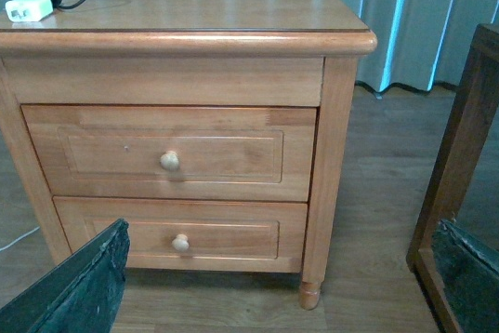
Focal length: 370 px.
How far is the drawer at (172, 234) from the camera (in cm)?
57.4
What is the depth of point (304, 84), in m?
0.43
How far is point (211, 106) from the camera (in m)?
0.45
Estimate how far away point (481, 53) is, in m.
0.50
